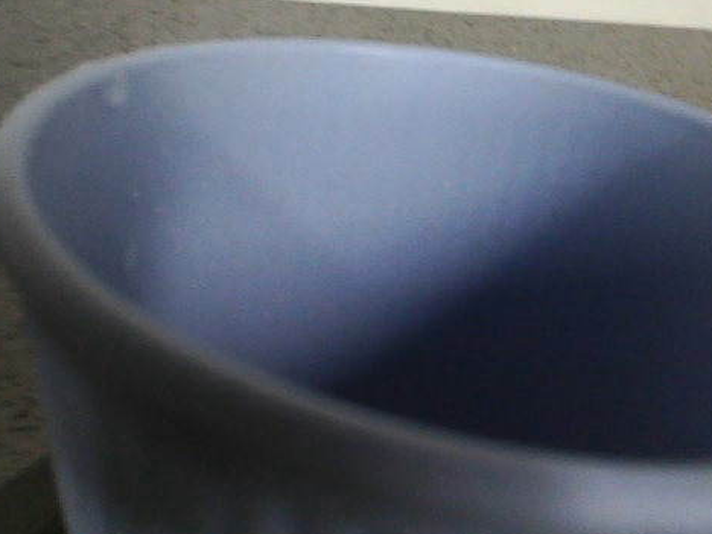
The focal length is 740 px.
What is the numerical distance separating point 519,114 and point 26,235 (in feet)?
0.239

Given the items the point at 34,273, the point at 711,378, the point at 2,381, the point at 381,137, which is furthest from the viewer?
the point at 2,381

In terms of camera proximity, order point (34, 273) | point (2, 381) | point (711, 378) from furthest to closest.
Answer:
point (2, 381), point (711, 378), point (34, 273)

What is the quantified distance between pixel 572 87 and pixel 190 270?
0.060 m

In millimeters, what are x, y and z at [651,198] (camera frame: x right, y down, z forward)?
(41, -9, 102)

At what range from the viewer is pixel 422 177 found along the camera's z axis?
0.381 feet

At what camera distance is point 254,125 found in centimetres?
10.5

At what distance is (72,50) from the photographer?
0.291 m

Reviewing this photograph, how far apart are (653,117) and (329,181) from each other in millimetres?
48

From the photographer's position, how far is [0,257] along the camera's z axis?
0.065 m

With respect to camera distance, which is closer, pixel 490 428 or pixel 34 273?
pixel 34 273

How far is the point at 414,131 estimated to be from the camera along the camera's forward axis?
114 millimetres

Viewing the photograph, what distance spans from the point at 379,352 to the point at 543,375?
3.0cm

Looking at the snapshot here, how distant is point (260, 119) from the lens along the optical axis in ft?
0.345

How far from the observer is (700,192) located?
98 mm

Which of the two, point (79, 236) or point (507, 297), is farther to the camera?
point (507, 297)

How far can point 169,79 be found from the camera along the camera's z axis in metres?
0.094

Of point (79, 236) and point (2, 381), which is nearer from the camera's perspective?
point (79, 236)

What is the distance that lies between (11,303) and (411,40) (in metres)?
0.205

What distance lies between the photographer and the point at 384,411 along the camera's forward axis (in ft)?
0.420

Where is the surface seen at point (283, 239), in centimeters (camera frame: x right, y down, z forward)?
(-1.1, -0.4, 11.2)

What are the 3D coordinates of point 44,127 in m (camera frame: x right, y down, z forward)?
(-0.031, -0.014, 0.075)
